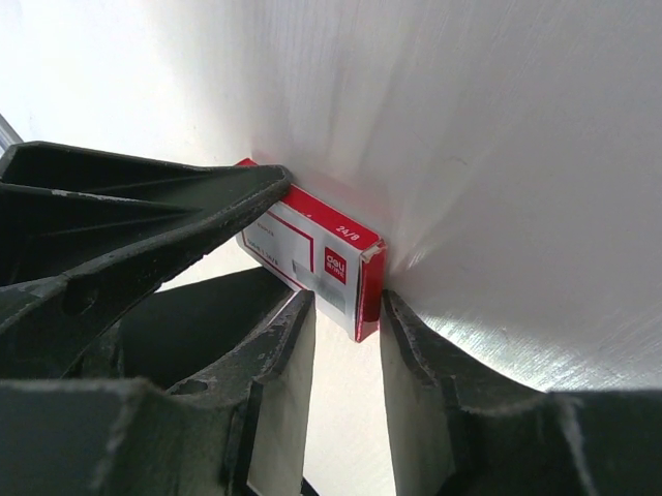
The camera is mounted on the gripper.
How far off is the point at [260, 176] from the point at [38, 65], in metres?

0.273 metres

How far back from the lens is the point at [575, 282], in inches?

3.7 inches

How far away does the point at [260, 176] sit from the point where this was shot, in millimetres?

148 millimetres

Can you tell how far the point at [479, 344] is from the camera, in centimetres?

12.6 centimetres

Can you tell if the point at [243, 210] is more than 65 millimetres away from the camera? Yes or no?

yes

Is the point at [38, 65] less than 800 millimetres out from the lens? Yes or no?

yes

